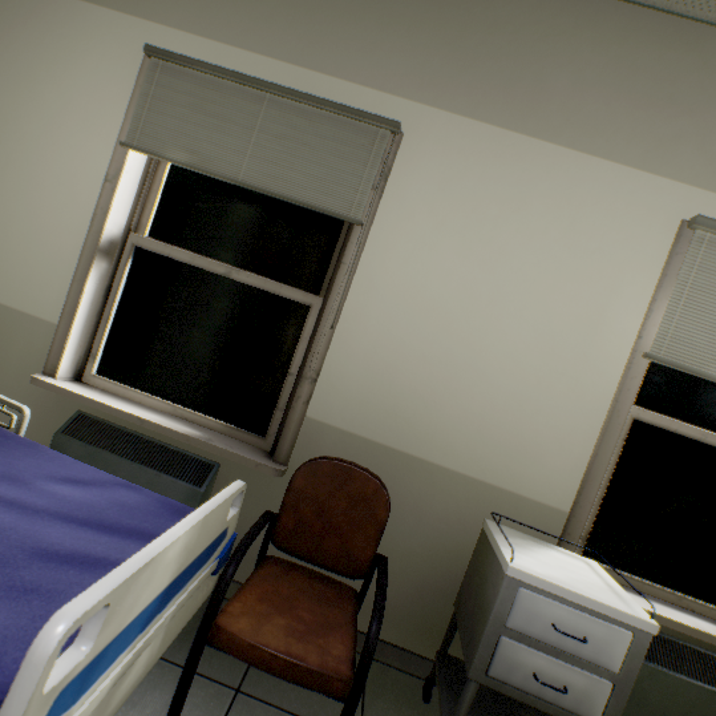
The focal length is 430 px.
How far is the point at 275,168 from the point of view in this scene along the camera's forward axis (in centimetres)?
209

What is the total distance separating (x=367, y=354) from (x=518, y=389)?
74 cm

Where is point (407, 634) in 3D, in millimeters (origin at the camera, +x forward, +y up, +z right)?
(2020, -1355, 240)

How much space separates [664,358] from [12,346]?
3.20 meters

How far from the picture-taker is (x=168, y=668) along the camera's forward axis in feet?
5.10

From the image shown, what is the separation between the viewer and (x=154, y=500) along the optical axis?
1524 millimetres

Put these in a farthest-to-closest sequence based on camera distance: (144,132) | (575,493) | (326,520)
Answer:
(144,132) → (575,493) → (326,520)

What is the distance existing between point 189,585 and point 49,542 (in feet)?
1.32

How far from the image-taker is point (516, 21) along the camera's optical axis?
6.83 ft

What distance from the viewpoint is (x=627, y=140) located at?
2.03m

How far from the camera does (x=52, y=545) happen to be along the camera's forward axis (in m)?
1.08

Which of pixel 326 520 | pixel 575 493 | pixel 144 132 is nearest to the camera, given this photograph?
pixel 326 520

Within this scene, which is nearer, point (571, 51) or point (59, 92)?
point (571, 51)

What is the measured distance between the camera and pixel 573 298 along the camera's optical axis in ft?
6.64

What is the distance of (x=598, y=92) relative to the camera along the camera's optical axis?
80.6 inches

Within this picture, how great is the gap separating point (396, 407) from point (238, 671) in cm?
129

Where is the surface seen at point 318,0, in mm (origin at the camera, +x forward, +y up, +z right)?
(2149, 1730, -195)

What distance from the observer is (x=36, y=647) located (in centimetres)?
64

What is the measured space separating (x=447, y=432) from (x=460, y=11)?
1998mm

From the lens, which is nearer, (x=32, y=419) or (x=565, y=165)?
(x=565, y=165)

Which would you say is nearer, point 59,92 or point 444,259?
point 444,259

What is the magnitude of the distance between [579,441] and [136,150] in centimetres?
257

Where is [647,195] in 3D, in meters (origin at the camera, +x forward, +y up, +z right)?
(2.02, 0.74, 1.33)
